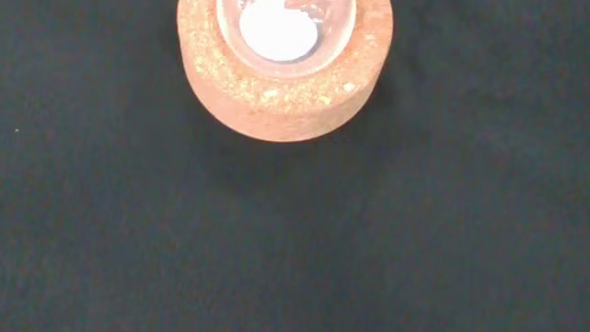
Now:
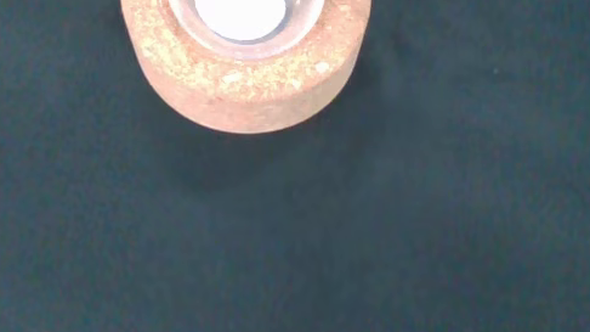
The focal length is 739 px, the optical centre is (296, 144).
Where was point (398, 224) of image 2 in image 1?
[409, 226]
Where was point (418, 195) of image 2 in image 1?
[427, 201]
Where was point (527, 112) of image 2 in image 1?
[525, 133]
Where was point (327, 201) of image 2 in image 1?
[347, 203]
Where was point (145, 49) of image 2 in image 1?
[197, 65]
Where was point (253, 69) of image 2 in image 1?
[289, 87]
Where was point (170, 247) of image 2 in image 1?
[210, 238]
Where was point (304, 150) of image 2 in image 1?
[328, 158]
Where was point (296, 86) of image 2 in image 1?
[326, 103]
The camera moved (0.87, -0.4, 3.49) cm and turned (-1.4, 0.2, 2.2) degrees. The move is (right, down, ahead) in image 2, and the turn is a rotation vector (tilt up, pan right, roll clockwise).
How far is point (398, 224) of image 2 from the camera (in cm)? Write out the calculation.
Same point in image 1: (409, 226)
Lens distortion: small
Without the rotation = (409, 226) rotated by (1.4, -0.2, -2.2) degrees = (409, 203)
Parallax in y = 203 - 224 = -21 px
Pixels from centre = 203 - 144 = 59 px
Depth = (focal length * move down - pixels from centre * move ahead) / parallax = (739 * (-0.4) - 59 * 3.49) / (-21) = (-295.6 - 205.91) / (-21) = -501.51 / (-21) = 23.9 cm
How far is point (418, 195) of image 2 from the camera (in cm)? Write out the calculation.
Same point in image 1: (427, 201)
Lens distortion: small
Without the rotation = (427, 201) rotated by (1.4, -0.2, -2.2) degrees = (426, 178)
Parallax in y = 178 - 195 = -17 px
Pixels from centre = 178 - 144 = 34 px
Depth = (focal length * move down - pixels from centre * move ahead) / parallax = (739 * (-0.4) - 34 * 3.49) / (-17) = (-295.6 - 118.66) / (-17) = -414.26 / (-17) = 24.4 cm
